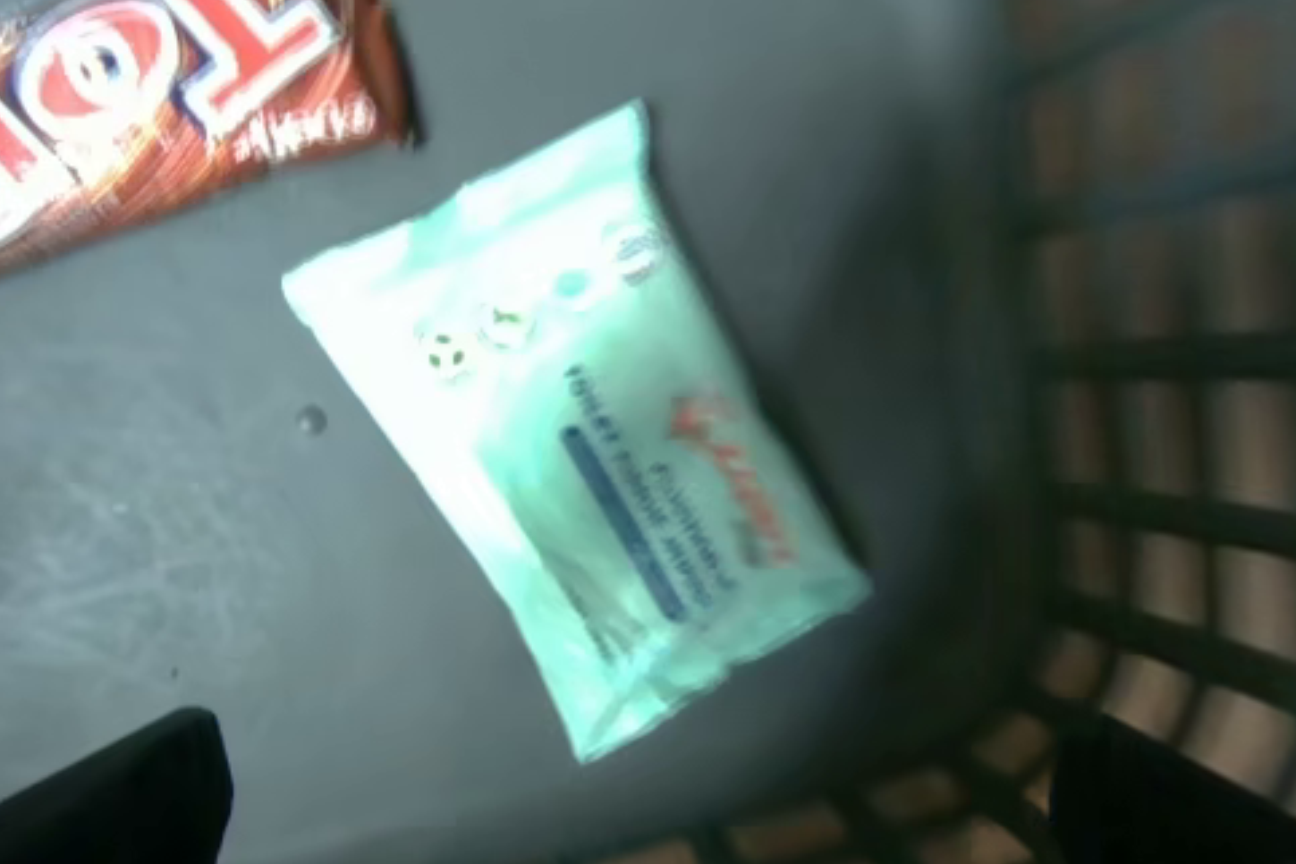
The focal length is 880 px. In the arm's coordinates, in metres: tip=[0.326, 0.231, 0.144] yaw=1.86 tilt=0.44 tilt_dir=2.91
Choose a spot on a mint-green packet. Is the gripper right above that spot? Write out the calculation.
Mint-green packet: pixel (511, 320)
Where the gripper would land: (524, 570)
Error right in the picture ≈ -0.003 m
Error up in the picture ≈ 0.055 m
Picture right, in the arm's axes = (cos(yaw), sin(yaw)) = (cos(1.86), sin(1.86)) = (-0.285, 0.958)
Picture up, in the arm's axes = (-sin(yaw), cos(yaw)) = (-0.958, -0.285)
Move = error right · picture right + error up · picture up = -0.003 · (-0.285, 0.958) + 0.055 · (-0.958, -0.285) = (-0.052, -0.019) m
Goal = tip + move = (0.326, 0.231) + (-0.052, -0.019) = (0.274, 0.212) m
Length of the move = √((-0.052)² + (-0.019)²) = 0.055 m
Lined up (within 0.02 m)? 0.055 ≥ 0.02, so no
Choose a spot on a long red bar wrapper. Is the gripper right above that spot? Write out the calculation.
Long red bar wrapper: pixel (33, 130)
Where the gripper would land: (524, 570)
Error right in the picture ≈ -0.094 m
Error up in the picture ≈ 0.090 m
Picture right, in the arm's axes = (cos(yaw), sin(yaw)) = (cos(1.86), sin(1.86)) = (-0.285, 0.958)
Picture up, in the arm's axes = (-sin(yaw), cos(yaw)) = (-0.958, -0.285)
Move = error right · picture right + error up · picture up = -0.094 · (-0.285, 0.958) + 0.090 · (-0.958, -0.285) = (-0.059, -0.116) m
Goal = tip + move = (0.326, 0.231) + (-0.059, -0.116) = (0.267, 0.115) m
Length of the move = √((-0.059)² + (-0.116)²) = 0.130 m
Lined up (within 0.02 m)? 0.130 ≥ 0.02, so no
